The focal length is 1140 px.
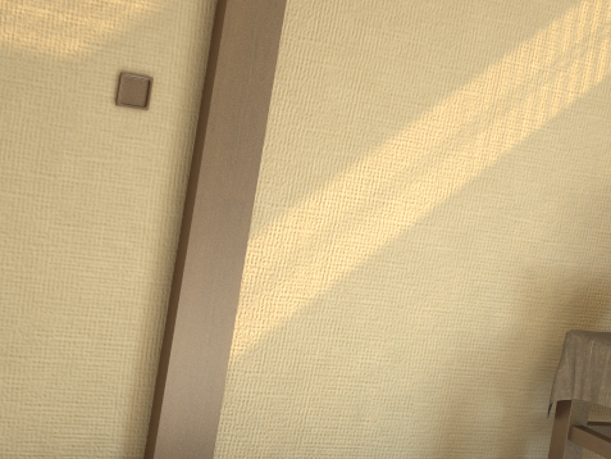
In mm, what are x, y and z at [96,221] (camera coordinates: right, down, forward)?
(-607, -25, 3299)

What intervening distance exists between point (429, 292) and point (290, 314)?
51cm

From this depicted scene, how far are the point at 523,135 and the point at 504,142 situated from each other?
82 millimetres

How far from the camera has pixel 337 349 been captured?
145 inches

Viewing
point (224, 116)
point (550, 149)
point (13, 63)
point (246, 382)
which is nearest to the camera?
point (13, 63)

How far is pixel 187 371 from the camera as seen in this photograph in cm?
340

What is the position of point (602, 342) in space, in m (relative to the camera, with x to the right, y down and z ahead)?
(0.96, 0.36, 3.74)

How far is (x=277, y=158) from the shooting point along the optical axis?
11.5 ft

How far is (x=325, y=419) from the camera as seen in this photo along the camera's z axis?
3.71 m

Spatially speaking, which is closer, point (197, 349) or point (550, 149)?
point (197, 349)

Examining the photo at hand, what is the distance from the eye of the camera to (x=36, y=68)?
3158 mm

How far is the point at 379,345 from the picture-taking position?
3.76m

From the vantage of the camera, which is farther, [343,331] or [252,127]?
[343,331]

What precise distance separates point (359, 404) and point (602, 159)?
48.6 inches

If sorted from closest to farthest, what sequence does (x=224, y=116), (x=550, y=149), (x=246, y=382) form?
(x=224, y=116)
(x=246, y=382)
(x=550, y=149)

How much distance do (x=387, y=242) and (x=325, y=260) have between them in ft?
0.75

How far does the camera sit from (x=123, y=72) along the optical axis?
3.26 meters

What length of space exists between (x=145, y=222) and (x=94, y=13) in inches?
24.8

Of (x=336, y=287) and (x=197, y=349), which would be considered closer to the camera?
(x=197, y=349)

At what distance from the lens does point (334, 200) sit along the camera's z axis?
3615 mm

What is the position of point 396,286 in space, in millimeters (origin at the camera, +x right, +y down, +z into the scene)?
(297, 184, 3757)

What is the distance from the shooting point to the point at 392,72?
364 centimetres

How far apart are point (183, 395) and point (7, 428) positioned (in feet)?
1.68
